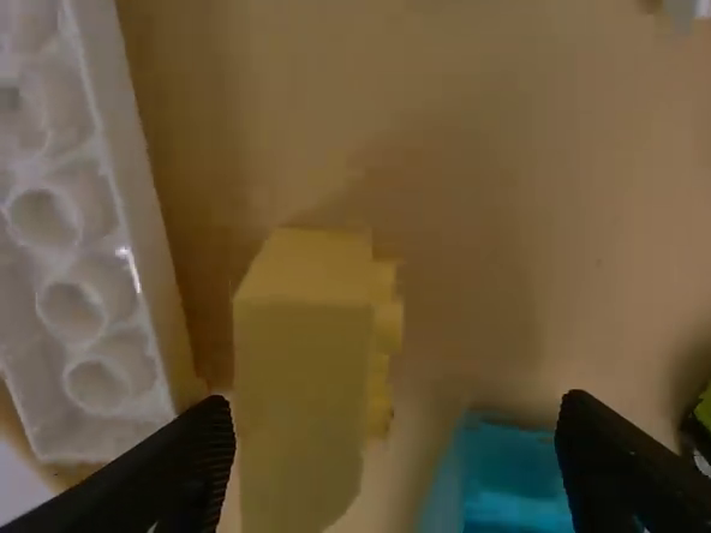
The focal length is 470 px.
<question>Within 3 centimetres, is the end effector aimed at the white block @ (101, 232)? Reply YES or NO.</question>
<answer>NO</answer>
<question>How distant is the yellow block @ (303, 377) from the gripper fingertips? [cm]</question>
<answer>~3.1 centimetres</answer>
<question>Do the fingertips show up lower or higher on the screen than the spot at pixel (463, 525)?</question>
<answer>Higher</answer>
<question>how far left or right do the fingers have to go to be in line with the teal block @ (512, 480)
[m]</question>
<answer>Right: 0.025 metres</answer>
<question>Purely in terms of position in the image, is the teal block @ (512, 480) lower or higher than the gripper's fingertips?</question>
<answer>Lower</answer>
